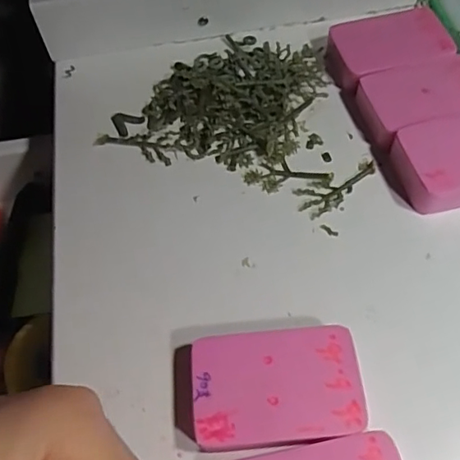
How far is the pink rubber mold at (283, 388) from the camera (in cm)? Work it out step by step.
Edges: (174, 398), (361, 377)
Real size: about 8.2 cm
Size in the image = sqrt((361 - 174)^2 + (398 - 377)^2) = 188 px
Focal length: about 530 px
Depth = focal length * real size / size in the image = 530 * 8.2 / 188 = 23.1 cm
